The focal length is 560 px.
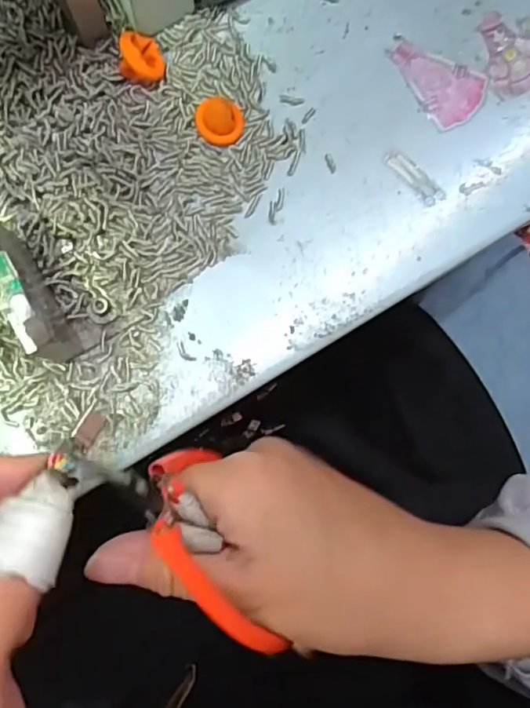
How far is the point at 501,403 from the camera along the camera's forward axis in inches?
17.67

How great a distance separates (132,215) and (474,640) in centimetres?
19.7

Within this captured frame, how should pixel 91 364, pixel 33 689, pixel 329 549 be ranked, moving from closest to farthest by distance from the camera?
pixel 329 549 → pixel 91 364 → pixel 33 689

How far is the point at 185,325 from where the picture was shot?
0.740 ft

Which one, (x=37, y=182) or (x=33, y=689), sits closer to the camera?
(x=37, y=182)

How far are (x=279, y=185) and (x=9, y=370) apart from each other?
13.2 centimetres

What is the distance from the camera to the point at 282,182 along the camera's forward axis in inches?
9.16

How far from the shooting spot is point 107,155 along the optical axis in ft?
0.744

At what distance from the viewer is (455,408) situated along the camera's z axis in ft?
1.493

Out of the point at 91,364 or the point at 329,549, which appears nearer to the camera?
the point at 329,549

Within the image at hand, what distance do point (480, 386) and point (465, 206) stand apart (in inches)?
10.09

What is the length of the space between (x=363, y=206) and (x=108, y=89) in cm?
11.6

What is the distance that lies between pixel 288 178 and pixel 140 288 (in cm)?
7.7

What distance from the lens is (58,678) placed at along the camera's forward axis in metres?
0.415

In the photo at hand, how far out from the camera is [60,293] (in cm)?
22.0

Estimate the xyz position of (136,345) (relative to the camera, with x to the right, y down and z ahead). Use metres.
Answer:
(-0.052, -0.003, 0.223)

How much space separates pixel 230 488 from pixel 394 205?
0.135m

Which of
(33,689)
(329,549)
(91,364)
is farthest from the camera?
(33,689)

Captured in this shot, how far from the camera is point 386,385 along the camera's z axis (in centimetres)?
47.9

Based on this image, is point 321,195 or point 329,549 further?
point 321,195

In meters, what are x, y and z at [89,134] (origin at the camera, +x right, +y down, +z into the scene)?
(-0.072, -0.090, 0.228)

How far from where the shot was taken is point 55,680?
0.415m

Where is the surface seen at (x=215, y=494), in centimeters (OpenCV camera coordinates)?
(-1.7, 4.7, 18.7)
